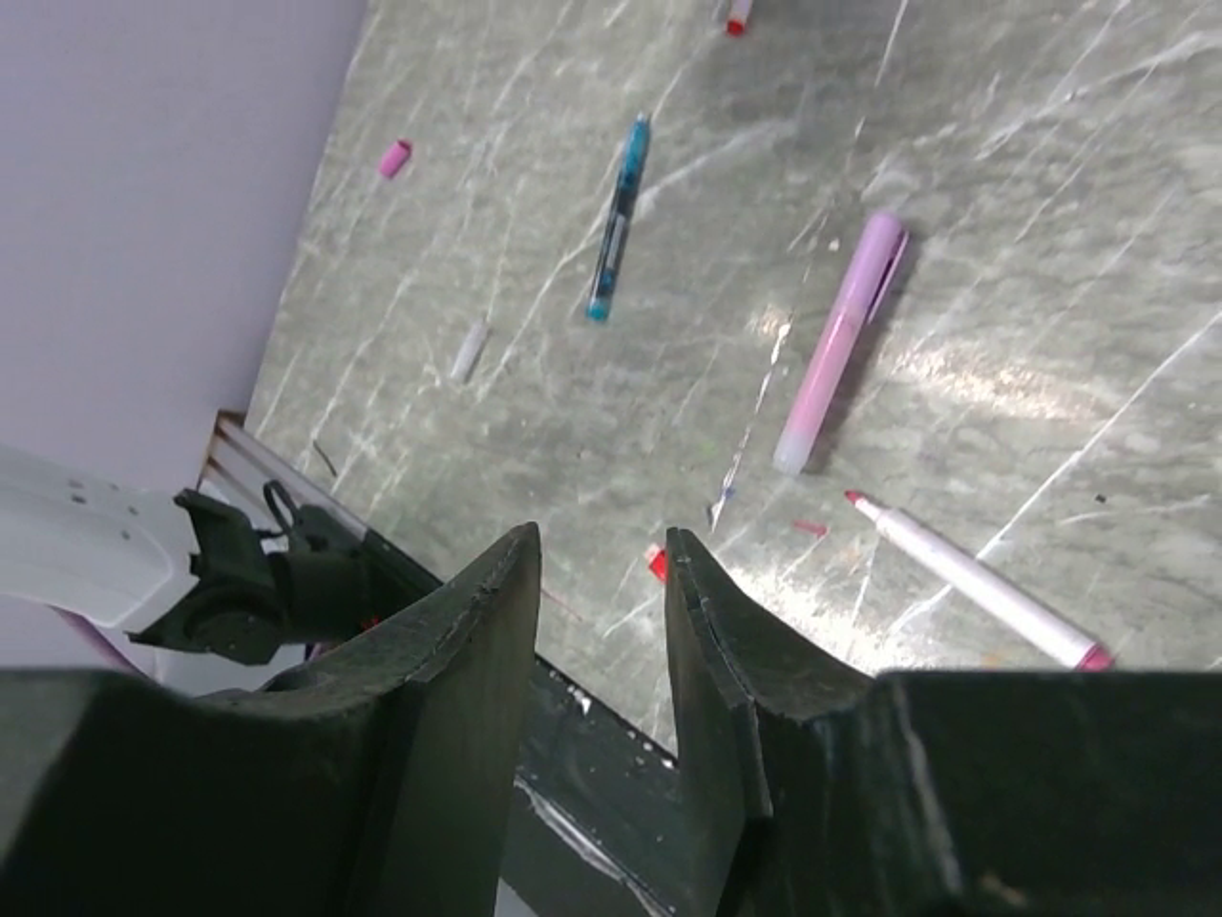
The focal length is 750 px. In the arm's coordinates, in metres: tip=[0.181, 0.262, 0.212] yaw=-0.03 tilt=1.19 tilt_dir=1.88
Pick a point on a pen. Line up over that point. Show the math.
Pen: pixel (638, 138)
Going straight down, the gripper lands at: (931, 573)
Gap right in the image ≈ -0.140 m
Gap up in the image ≈ 0.246 m
Image right, in the arm's axes = (cos(yaw), sin(yaw)) = (cos(-0.03), sin(-0.03)) = (1.000, -0.030)
Image up, in the arm's axes = (-sin(yaw), cos(yaw)) = (0.030, 1.000)
Move = gap right * image right + gap up * image up = -0.140 * (1.000, -0.030) + 0.246 * (0.030, 1.000) = (-0.133, 0.250) m
Target = tip + move = (0.181, 0.262) + (-0.133, 0.250) = (0.048, 0.512) m
Length of the move = sqrt((-0.133)^2 + 0.250^2) = 0.283 m
Lined up before the move (within 0.02 m)? 0.283 >= 0.02, so no
